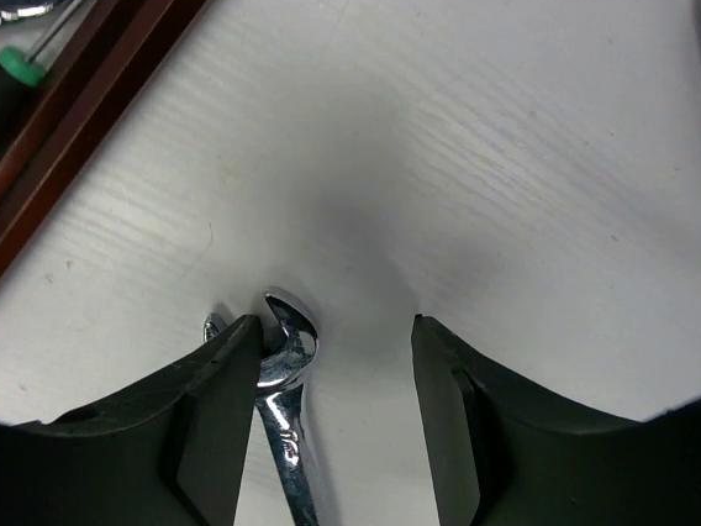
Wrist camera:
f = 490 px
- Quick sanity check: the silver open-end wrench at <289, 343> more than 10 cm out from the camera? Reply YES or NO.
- YES
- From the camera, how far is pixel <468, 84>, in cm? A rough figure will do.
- Looks like 12 cm.
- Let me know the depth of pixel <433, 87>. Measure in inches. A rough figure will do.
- Somewhere near 5 in.
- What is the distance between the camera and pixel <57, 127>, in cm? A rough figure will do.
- The depth is 11 cm.
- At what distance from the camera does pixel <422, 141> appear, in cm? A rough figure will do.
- I'd say 13 cm.
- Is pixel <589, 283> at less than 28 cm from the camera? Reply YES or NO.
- YES
